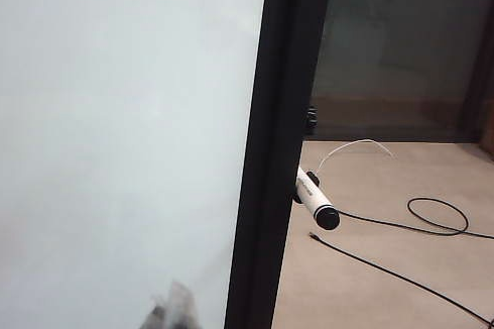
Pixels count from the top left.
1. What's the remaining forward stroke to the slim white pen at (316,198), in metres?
Looks like 0.177 metres.
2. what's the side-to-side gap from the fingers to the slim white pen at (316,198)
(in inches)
About 3.0 inches right.
